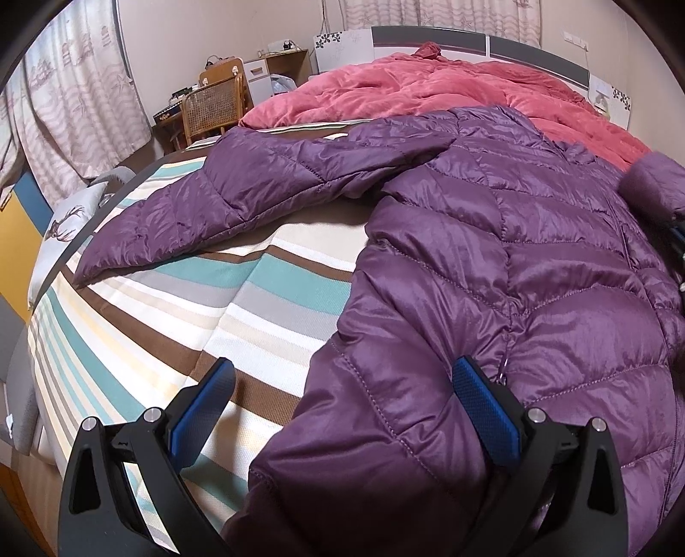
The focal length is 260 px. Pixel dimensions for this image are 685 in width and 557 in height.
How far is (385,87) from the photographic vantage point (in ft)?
1.956

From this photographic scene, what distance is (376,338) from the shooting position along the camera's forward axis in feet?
0.331

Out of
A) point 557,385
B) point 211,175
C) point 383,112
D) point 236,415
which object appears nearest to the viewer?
point 557,385

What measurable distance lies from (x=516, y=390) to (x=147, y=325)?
0.226 m

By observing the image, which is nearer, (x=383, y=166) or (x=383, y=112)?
(x=383, y=166)

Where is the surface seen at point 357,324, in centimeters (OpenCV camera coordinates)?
(0.6, 1.5, 10.6)

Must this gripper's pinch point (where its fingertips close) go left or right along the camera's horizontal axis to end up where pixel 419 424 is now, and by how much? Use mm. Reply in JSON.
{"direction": "right", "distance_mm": 27}

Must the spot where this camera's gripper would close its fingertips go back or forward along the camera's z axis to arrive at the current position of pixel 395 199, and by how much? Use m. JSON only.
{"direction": "forward", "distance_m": 0.033}

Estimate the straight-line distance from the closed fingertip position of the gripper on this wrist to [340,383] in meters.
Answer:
0.043

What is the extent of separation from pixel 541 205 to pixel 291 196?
17.6 centimetres

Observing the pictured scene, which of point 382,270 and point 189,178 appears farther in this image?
point 189,178

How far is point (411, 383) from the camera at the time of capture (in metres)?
0.088

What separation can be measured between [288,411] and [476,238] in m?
0.131

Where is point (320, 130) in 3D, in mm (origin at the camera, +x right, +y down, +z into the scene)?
(-32, -230, 336)

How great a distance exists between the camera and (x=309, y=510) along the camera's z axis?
6.3 cm

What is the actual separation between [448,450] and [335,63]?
2.559 meters

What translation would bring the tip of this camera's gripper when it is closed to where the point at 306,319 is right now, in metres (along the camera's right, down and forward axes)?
(-0.019, -0.017, 0.012)

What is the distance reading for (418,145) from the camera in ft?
0.589

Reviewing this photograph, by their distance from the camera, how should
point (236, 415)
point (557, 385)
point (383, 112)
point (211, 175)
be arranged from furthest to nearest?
point (383, 112), point (211, 175), point (236, 415), point (557, 385)

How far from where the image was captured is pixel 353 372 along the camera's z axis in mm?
91

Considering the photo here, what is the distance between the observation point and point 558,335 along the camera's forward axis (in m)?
0.088

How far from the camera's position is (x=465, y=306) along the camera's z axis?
109mm

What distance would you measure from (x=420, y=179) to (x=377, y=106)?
1.305ft

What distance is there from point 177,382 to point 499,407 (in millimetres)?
159

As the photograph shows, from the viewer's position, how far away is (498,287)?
0.113 metres

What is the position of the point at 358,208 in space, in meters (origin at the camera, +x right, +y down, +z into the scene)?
(0.013, -0.060, 0.193)

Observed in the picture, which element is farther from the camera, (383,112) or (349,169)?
(383,112)
